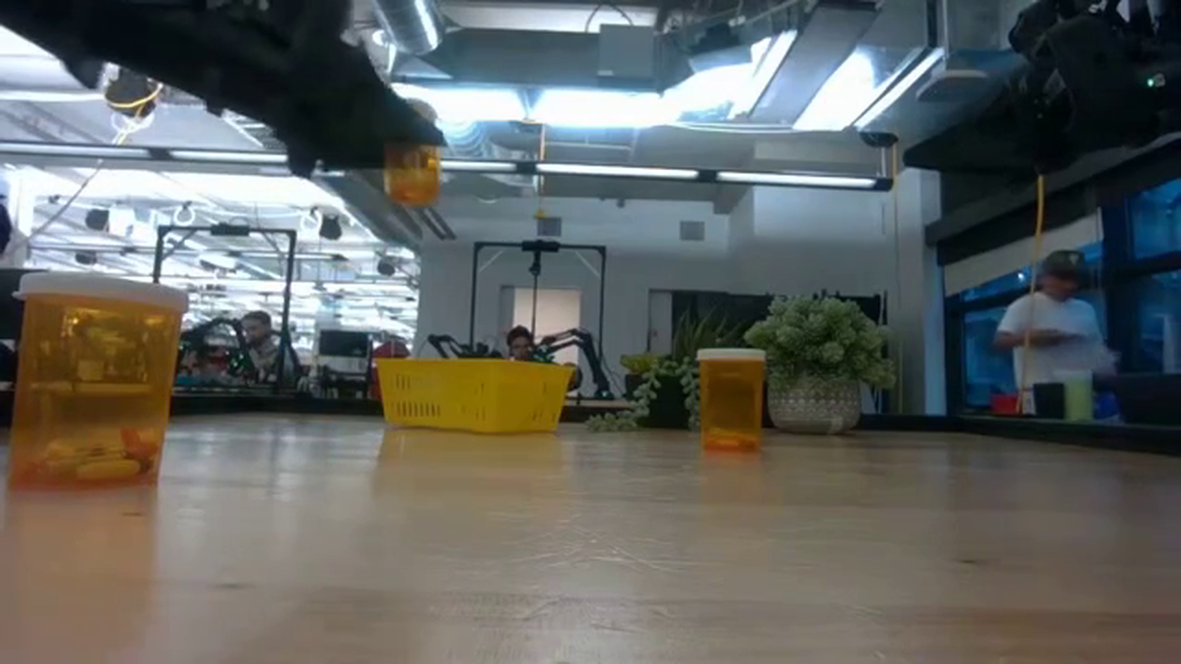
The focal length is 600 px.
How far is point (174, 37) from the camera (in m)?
0.360
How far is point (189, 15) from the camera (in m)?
0.363
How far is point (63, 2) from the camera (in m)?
0.361
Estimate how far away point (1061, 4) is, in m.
0.379
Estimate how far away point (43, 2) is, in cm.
35.6
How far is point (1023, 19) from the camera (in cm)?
41.6
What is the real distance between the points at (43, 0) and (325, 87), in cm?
18.6
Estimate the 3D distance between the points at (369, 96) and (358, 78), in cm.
1.3
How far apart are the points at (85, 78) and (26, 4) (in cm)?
5.1
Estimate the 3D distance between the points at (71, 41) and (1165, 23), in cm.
68.1
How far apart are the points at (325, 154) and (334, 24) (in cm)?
12.5
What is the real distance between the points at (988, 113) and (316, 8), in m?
0.433
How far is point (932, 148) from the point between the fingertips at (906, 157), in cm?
1.9
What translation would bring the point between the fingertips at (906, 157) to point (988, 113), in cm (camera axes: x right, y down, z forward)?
3.5, -1.9, -3.9
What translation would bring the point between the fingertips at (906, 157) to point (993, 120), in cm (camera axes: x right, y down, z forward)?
4.1, -1.5, -3.6
